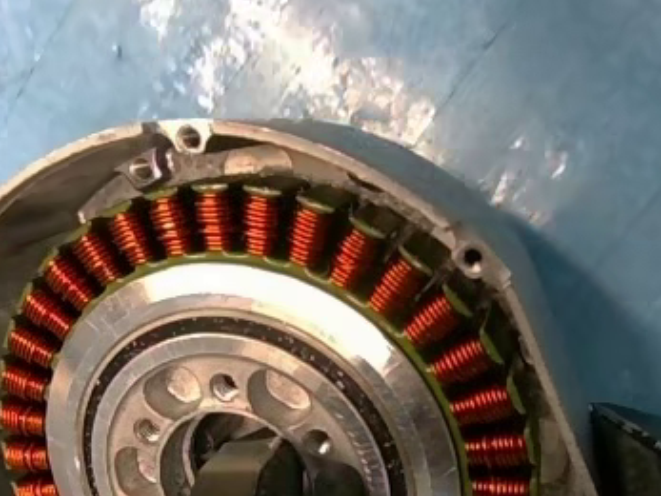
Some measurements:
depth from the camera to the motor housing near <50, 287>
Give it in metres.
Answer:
0.107 m.
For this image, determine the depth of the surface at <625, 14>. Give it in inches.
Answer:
4.0 in.
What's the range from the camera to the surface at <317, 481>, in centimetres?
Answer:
9.8 cm.
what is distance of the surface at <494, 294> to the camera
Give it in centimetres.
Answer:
9.2 cm.
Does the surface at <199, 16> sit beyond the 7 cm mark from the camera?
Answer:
Yes.
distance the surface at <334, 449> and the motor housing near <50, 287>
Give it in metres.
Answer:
0.046 m.
